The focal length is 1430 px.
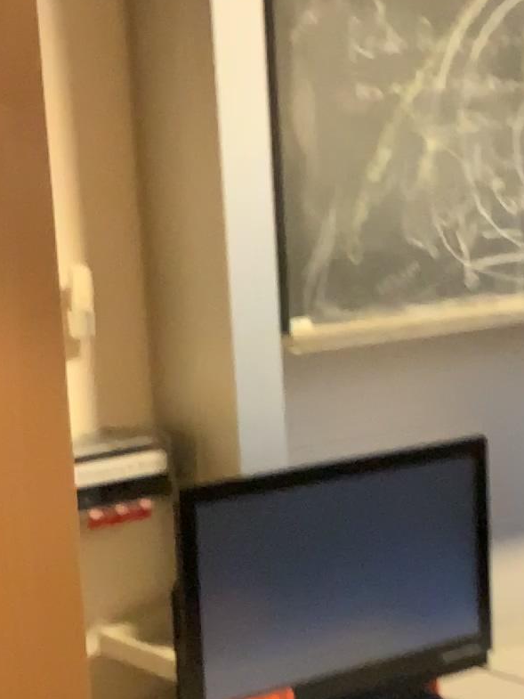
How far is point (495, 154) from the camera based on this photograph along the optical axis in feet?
8.87

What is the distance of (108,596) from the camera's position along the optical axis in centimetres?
254

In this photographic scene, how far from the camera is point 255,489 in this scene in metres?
2.15

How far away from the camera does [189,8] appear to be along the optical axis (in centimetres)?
233

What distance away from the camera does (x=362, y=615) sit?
2.24m

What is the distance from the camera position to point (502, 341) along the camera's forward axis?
122 inches

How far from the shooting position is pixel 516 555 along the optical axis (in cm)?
313

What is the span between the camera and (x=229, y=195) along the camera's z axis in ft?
7.65

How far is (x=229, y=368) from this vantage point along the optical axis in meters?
2.37
